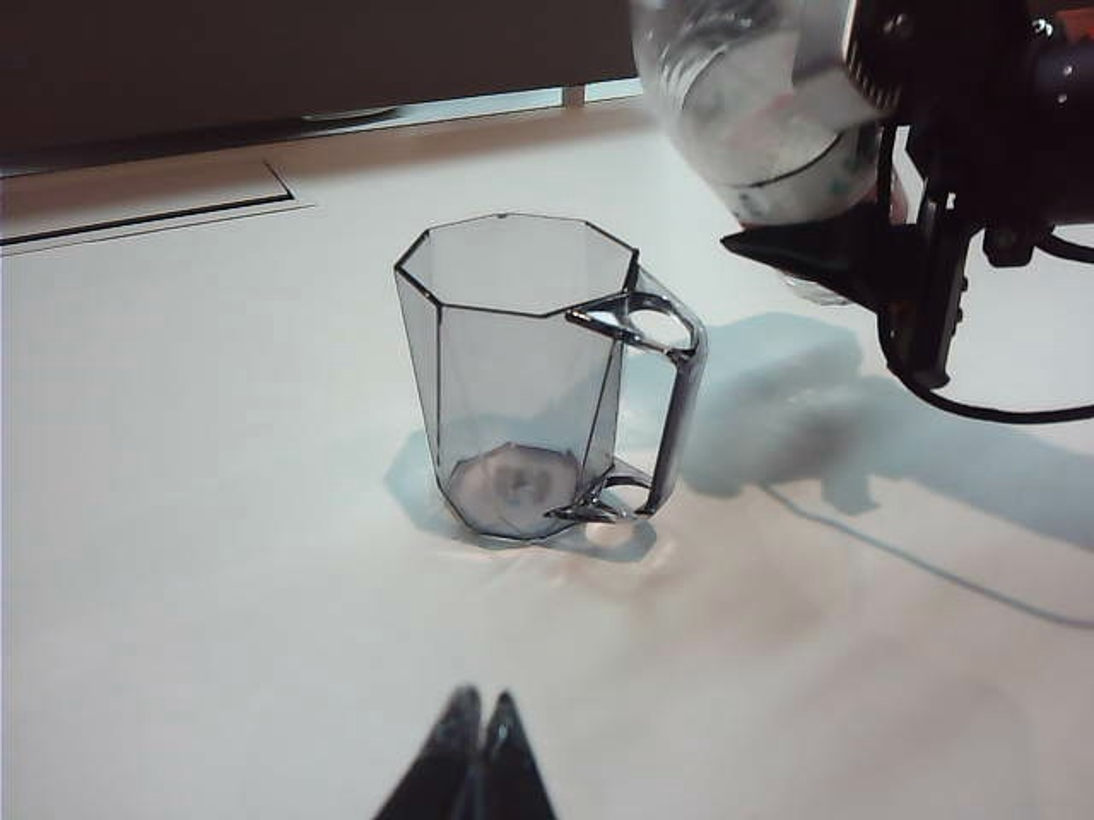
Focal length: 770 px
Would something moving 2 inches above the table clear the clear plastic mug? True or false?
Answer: False
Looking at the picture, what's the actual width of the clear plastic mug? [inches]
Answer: 3.9 inches
